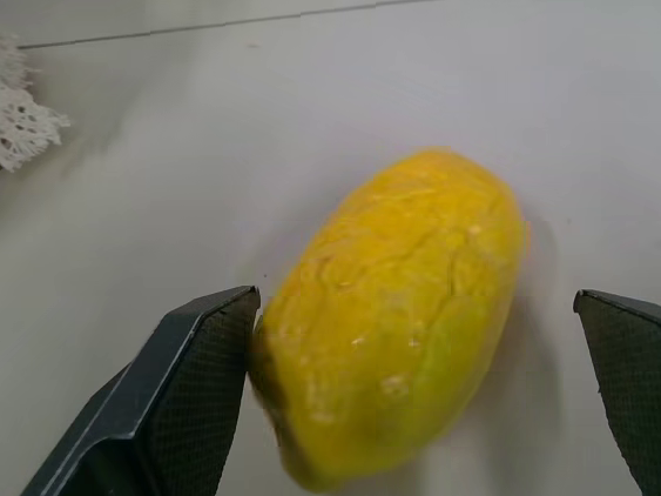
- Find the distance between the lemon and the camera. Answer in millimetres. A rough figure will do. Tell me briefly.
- Close to 77 millimeters.
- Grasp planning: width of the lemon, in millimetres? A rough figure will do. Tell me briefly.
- Around 42 millimeters across.
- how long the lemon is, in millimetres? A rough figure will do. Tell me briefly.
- Best guess, 75 millimeters.
